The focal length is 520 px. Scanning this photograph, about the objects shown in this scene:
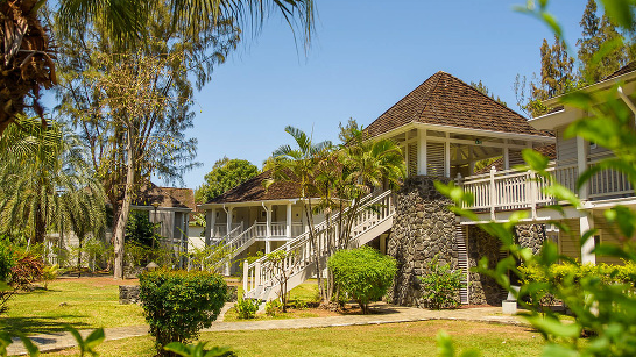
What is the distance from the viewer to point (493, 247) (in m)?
17.6

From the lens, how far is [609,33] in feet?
93.2

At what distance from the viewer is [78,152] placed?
99.2 feet

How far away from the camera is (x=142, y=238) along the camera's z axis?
36731 mm

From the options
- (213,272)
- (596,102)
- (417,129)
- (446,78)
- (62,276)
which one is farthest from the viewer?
(62,276)

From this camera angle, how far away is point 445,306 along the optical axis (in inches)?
615

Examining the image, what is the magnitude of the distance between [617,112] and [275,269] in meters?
15.4

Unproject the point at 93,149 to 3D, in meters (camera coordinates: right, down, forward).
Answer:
(-13.27, -1.71, 30.44)

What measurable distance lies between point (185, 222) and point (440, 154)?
31.3 m

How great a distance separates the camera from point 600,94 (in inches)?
42.7

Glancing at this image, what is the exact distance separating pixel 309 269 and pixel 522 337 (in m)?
7.16

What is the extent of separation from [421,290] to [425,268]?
70 centimetres

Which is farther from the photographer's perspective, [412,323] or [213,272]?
[412,323]

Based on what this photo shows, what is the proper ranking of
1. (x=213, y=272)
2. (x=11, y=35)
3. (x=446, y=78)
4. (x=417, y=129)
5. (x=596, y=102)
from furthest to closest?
1. (x=446, y=78)
2. (x=417, y=129)
3. (x=213, y=272)
4. (x=11, y=35)
5. (x=596, y=102)

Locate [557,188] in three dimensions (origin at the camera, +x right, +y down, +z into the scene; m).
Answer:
(0.49, 0.02, 1.10)

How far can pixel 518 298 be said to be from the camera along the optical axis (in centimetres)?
117

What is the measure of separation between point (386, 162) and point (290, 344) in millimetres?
6828

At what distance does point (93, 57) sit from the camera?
28423 millimetres

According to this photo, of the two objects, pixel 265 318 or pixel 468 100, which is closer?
pixel 265 318

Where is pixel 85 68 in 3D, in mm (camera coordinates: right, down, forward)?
(-13599, -6457, 30247)

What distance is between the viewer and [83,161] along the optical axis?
30.3m

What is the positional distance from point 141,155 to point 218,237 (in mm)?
7192
